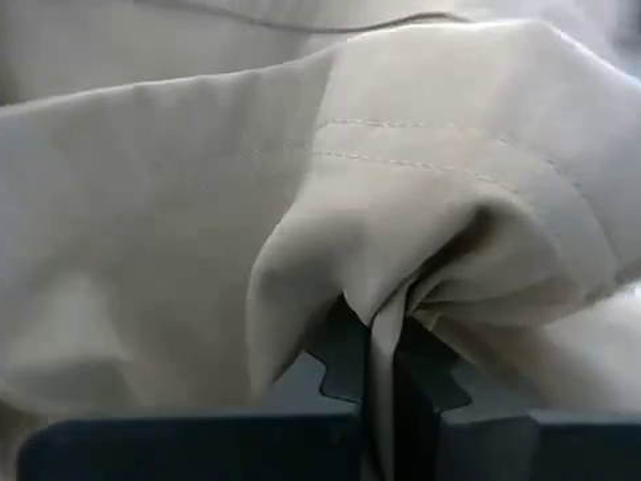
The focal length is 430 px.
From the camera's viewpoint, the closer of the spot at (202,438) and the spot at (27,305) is the spot at (202,438).
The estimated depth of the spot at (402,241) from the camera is 0.081 m.
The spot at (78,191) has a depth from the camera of 0.144 m.
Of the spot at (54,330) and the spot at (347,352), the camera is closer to the spot at (347,352).
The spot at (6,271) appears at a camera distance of 0.142 m.
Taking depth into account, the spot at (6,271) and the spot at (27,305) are 0.013 m apart.
